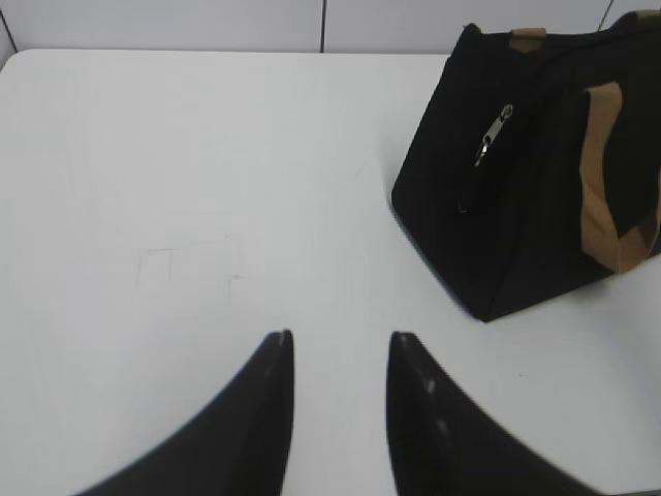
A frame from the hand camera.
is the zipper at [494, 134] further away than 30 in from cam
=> no
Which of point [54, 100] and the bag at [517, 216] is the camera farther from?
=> point [54, 100]
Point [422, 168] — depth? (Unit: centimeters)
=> 43.2 cm
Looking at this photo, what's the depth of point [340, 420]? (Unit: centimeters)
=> 36.5 cm
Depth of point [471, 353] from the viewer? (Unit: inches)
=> 15.9 in
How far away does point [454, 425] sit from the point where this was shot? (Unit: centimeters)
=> 7.9 cm
